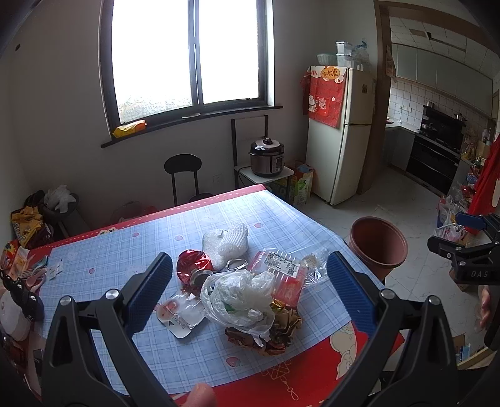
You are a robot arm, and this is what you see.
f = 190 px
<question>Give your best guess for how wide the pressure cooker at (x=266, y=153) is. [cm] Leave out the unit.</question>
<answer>25.3</answer>
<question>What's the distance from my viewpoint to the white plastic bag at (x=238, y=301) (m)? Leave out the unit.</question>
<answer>0.318</answer>
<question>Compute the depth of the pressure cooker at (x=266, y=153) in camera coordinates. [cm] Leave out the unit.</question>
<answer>140.2</answer>
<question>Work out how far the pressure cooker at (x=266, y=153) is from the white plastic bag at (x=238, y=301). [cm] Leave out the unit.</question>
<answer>121.8</answer>
